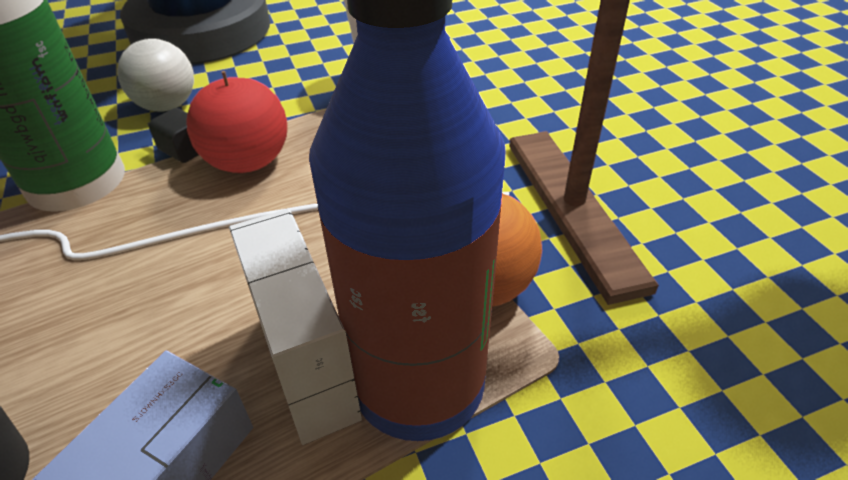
(1) Find the distance between the plug at pixel (173, 135) and the camera. Round it. Tell me briefly.
Solution: Somewhere near 42 cm.
(2) Check whether the distance from the camera to the ball at pixel (155, 75) is below 31 cm. Answer yes or no.
Solution: no
(3) From the camera, how far is the point at (574, 172)? Round it. Answer in a sentence.
Solution: It's 37 cm away.
(4) Find the depth of the box at pixel (298, 325). Round it. Answer in a sentence.
Solution: That's 24 cm.
(5) How far back from the lens is the point at (435, 365)? Round it. Answer in a sentence.
Solution: That's 24 cm.
(6) So is the point at (653, 120) further from the camera than 30 cm, would you say? Answer yes or no.
Solution: yes
